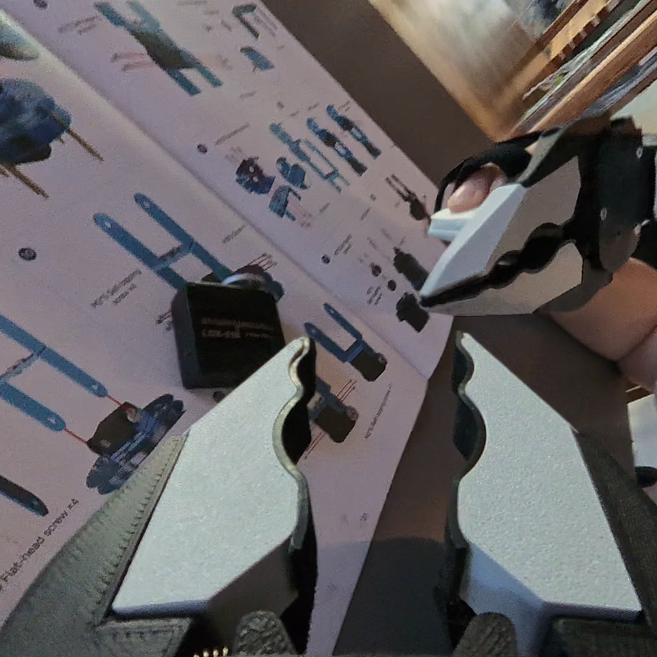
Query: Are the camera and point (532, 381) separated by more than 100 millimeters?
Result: Yes
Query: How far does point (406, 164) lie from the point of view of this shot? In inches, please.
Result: 15.9 inches
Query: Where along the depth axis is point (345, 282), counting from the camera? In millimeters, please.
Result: 275 millimeters
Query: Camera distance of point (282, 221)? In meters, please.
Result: 0.270 meters
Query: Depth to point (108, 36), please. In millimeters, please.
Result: 267 millimeters
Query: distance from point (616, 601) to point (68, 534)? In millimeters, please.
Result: 150 millimeters
